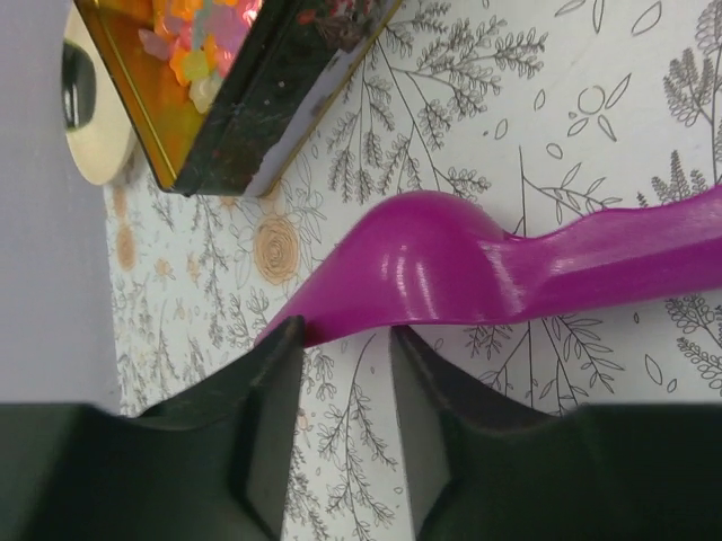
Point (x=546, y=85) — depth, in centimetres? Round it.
around 15 cm
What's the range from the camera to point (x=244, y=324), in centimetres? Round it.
around 27 cm
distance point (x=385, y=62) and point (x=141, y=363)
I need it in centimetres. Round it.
around 32 cm
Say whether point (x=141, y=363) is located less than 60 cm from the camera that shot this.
yes
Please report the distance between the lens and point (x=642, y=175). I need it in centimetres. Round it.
around 13 cm
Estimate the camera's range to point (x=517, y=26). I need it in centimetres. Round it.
around 15 cm
